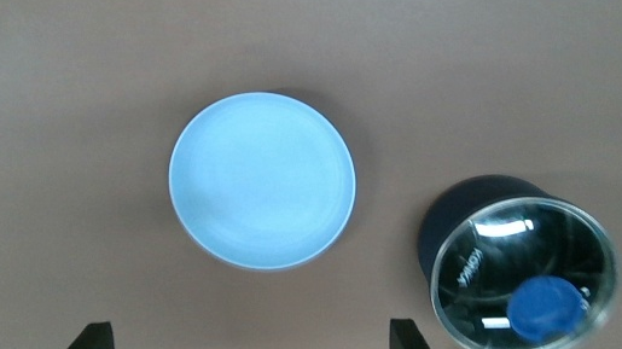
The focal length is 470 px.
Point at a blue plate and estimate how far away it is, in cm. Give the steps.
Pixel: (263, 178)
Edges: (168, 181), (355, 181)
Apparent span = 355 - 168 = 187 px
Physical span ≈ 19.8 cm
Distance from the camera = focal length * physical span / apparent span = 470 * 19.8 / 187 = 49.8 cm
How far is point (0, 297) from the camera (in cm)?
56.9
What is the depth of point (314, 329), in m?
0.553
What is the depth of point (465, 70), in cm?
47.3
